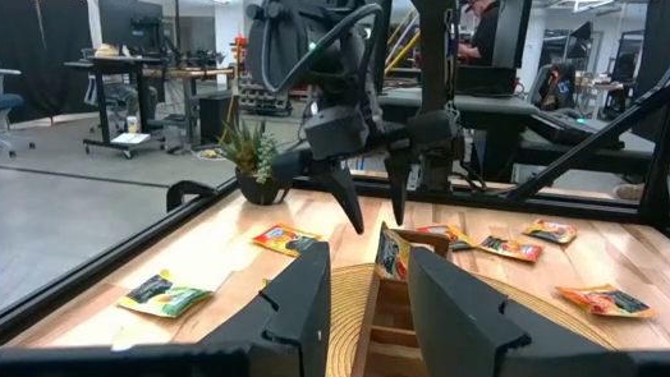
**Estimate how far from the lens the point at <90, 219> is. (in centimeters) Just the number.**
224.5

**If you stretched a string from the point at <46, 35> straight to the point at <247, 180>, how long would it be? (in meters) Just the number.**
4.481

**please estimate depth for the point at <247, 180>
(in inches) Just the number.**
30.2

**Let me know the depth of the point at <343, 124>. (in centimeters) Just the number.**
37.0

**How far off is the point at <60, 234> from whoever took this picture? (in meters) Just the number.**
2.094

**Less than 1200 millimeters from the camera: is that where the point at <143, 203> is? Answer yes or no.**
No.

